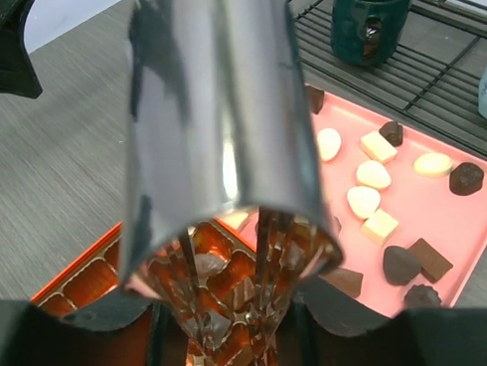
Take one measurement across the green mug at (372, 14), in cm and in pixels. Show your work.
Actual size ≈ 8.1 cm
Opposite edges: (332, 12), (405, 17)
Size in pixels = √((405 − 332)² + (17 − 12)²) = 73 px
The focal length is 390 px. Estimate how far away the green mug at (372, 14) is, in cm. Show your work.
Distance = focal length × actual size / size in pixels = 390 × 8.1 / 73 = 43.3 cm
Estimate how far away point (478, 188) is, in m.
0.379
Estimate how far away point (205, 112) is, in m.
0.065
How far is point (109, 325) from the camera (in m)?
0.069
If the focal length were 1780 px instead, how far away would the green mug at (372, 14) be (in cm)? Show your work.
Distance = focal length × actual size / size in pixels = 1780 × 8.1 / 73 = 197.5 cm
